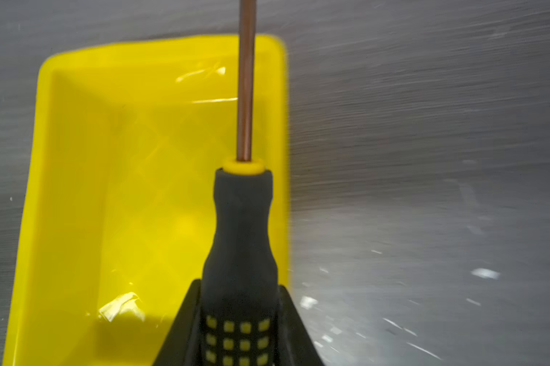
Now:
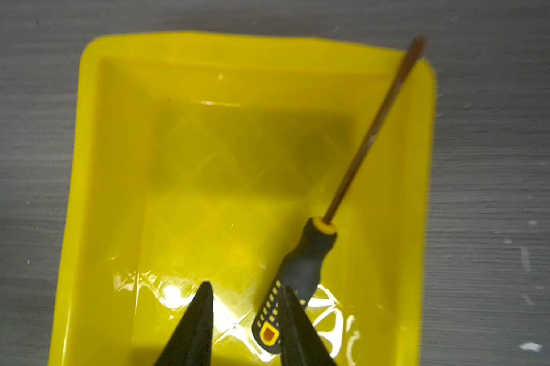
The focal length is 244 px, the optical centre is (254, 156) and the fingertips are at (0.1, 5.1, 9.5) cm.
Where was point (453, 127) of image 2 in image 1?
[390, 89]
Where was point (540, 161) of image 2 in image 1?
[469, 109]
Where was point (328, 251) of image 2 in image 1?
[269, 202]
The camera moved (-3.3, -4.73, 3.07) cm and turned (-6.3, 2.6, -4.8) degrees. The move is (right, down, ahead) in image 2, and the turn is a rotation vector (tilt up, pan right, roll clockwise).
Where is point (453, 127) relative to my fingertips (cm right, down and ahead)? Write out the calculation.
Match in image 1: (390, 89)
Lens distortion: small
Without the rotation = (390, 89) rotated by (6.3, -2.6, 4.8) degrees = (386, 73)
Disparity in x = 386 − 453 = -67 px
Pixels from centre = 386 − 254 = 132 px
Depth = (focal length × move right − pixels from centre × move ahead) / disparity = (244 × (-3.3) − 132 × 3.07) / (-67) = (-805.2 − 405.24) / (-67) = -1210.44 / (-67) = 18.1 cm
Right of the camera = (x − centre x) × depth / focal length = (453 − 254) × 18.1 / 244 = 14.8 cm
Down from the camera = (y − centre y) × depth / focal length = (127 − 156) × 18.1 / 244 = -2.2 cm
Offset = (right, down, depth) − fingertips = (14.8, -2.2, 18.1) − (0.1, 5.1, 9.5) = (14.7, -7.3, 8.6) cm
Between the fingers? no
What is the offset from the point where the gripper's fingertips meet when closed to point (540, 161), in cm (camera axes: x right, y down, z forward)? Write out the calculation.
Match in image 1: (469, 109)
Lens distortion: small
Without the rotation = (469, 109) rotated by (6.3, -2.6, 4.8) degrees = (459, 101)
Disparity in x = 459 − 540 = -81 px
Pixels from centre = 459 − 254 = 205 px
Depth = (focal length × move right − pixels from centre × move ahead) / disparity = (244 × (-3.3) − 205 × 3.07) / (-81) = (-805.2 − 629.35) / (-81) = -1434.55 / (-81) = 17.7 cm
Right of the camera ≈ 20.9 cm
Down from the camera ≈ 0.3 cm
Offset = (right, down, depth) − fingertips = (20.9, 0.3, 17.7) − (0.1, 5.1, 9.5) = (20.8, -4.8, 8.2) cm
Between the fingers? no
